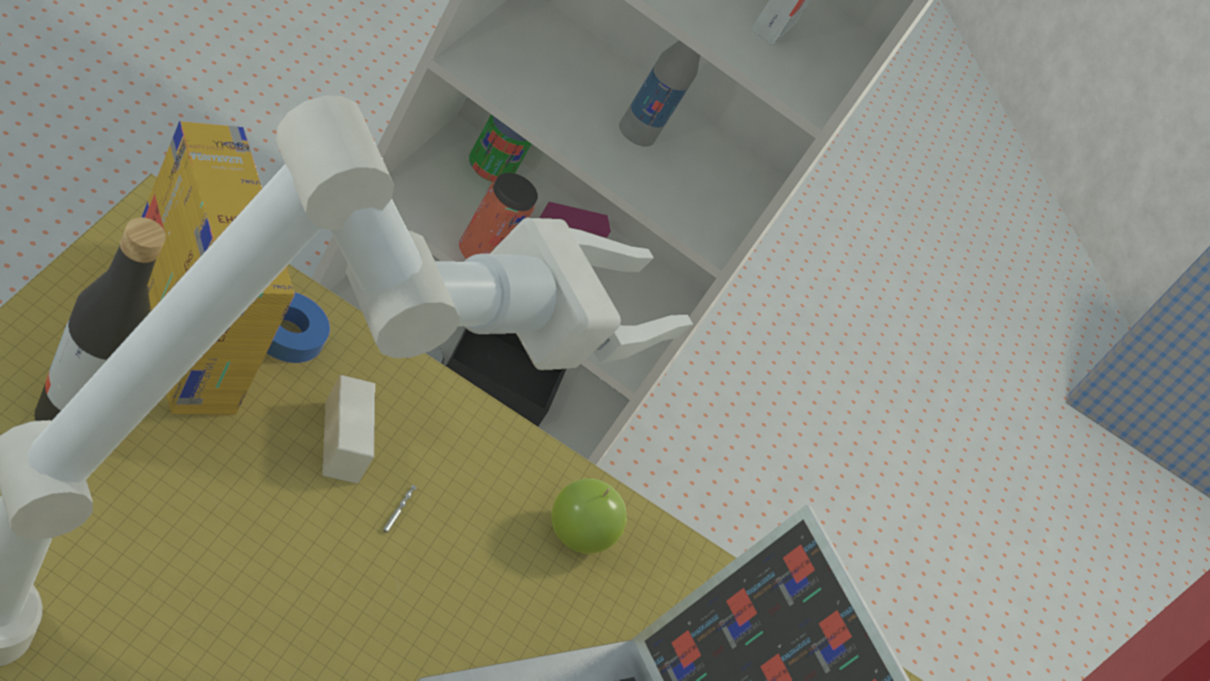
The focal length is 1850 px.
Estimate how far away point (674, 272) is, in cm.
304.5
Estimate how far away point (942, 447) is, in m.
3.550
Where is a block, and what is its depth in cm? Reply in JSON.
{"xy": [349, 429], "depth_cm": 160.9}
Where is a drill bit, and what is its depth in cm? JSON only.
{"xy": [398, 510], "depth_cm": 162.3}
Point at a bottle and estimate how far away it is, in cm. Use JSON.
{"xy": [103, 317], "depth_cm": 142.0}
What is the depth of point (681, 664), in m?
1.600
